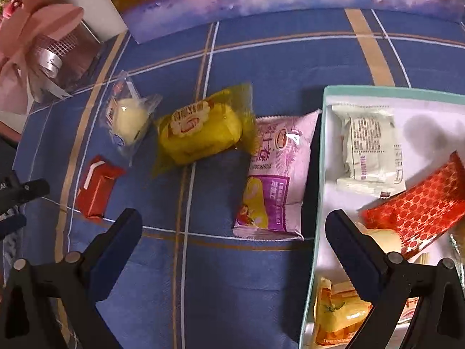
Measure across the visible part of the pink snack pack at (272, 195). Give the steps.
Real span: about 9.9 cm
Edge pixels: (267, 239), (283, 116)
Span in the image = sqrt((283 - 267)^2 + (239 - 116)^2) = 124 px
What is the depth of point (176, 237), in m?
0.198
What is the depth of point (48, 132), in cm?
36.5
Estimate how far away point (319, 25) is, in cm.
24.4
